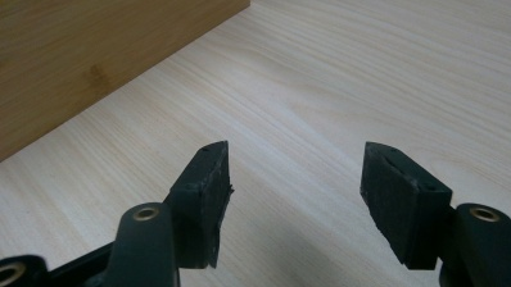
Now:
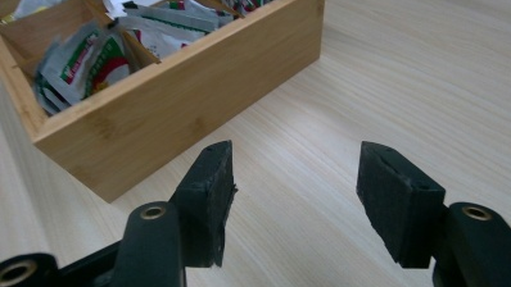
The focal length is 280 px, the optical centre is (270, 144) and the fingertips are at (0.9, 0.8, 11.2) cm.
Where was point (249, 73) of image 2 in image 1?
[157, 13]
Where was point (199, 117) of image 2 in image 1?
[96, 64]
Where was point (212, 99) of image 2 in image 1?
[110, 43]
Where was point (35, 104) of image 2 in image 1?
out of view
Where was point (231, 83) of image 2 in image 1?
[134, 25]
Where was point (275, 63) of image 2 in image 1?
[190, 4]
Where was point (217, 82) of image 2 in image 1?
[111, 20]
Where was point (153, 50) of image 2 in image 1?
out of view
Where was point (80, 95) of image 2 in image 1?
out of view
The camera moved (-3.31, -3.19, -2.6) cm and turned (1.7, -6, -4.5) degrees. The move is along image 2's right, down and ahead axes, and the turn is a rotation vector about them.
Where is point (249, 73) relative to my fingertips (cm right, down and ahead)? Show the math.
Match in image 1: (157, 13)
Lens distortion: small
Corrected for the turn = (157, 13) rotated by (-1.7, 6, 4.5) degrees = (201, 20)
Shift in y = 20 - 73 = -53 px
Pixels from centre = 20 - 144 = -124 px
Depth = (focal length * move down - pixels from centre * move ahead) / shift = (280 * (-3.19) - (-124) * (-2.6)) / (-53) = (-893.2 - 322.4) / (-53) = -1215.6 / (-53) = 22.9 cm
Right of the camera = (x - centre x) * depth / focal length = (249 - 270) * 22.9 / 280 = -1.7 cm
Down from the camera = (y - centre y) * depth / focal length = (73 - 144) * 22.9 / 280 = -5.8 cm
Offset = (right, down, depth) - fingertips = (-1.7, -5.8, 22.9) - (0.9, 0.8, 11.2) = (-2.6, -6.6, 11.7) cm
Would closing now pinch that exact spot? no
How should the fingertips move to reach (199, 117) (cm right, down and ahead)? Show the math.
Match in image 1: (96, 64)
Lens distortion: small
Corrected for the turn = (96, 64) rotated by (-1.7, 6, 4.5) degrees = (141, 66)
Shift in x = 141 - 199 = -58 px
Pixels from centre = 141 - 270 = -129 px
Depth = (focal length * move right - pixels from centre * move ahead) / shift = (280 * (-3.31) - (-129) * (-2.6)) / (-58) = (-926.8 - 335.4) / (-58) = -1262.2 / (-58) = 21.8 cm
Right of the camera = (x - centre x) * depth / focal length = (199 - 270) * 21.8 / 280 = -5.5 cm
Down from the camera = (y - centre y) * depth / focal length = (117 - 144) * 21.8 / 280 = -2.1 cm
Offset = (right, down, depth) - fingertips = (-5.5, -2.1, 21.8) - (0.9, 0.8, 11.2) = (-6.4, -2.9, 10.6) cm
Would closing now pinch that exact spot? no
